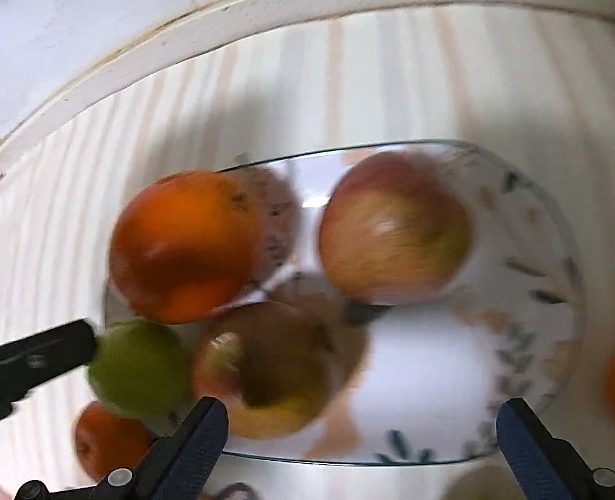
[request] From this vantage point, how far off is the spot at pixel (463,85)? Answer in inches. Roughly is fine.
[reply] Roughly 8 inches.
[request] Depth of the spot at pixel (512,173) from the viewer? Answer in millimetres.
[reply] Depth: 156 millimetres.
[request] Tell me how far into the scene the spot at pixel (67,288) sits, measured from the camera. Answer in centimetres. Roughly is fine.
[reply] Somewhere near 28 centimetres.
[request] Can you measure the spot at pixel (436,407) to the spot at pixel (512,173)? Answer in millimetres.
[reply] Straight line: 122 millimetres.
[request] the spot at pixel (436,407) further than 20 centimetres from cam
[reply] no
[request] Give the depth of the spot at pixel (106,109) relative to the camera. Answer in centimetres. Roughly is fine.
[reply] Estimated at 34 centimetres.
